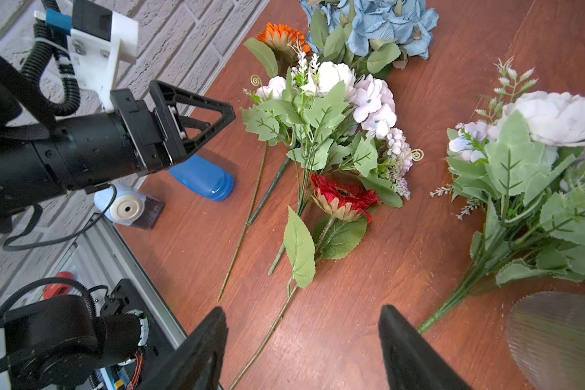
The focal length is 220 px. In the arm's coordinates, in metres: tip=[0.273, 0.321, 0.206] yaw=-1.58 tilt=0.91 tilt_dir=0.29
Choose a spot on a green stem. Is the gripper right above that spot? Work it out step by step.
Green stem: at (246, 226)
Spot straight below the gripper: (358, 298)
Error right in the image ≈ -0.167 m
Error up in the image ≈ 0.097 m
Image right, in the arm's axes = (cos(yaw), sin(yaw)) = (cos(-1.58), sin(-1.58)) = (-0.009, -1.000)
Image up, in the arm's axes = (-sin(yaw), cos(yaw)) = (1.000, -0.009)
Move = error right × image right + error up × image up = -0.167 × (-0.009, -1.000) + 0.097 × (1.000, -0.009) = (0.099, 0.166) m
New position = tip + move = (0.273, 0.321) + (0.099, 0.166) = (0.372, 0.487) m
Length of the move = √(0.099² + 0.166²) = 0.193 m
Lined up (within 0.02 m)? 0.193 ≥ 0.02, so no
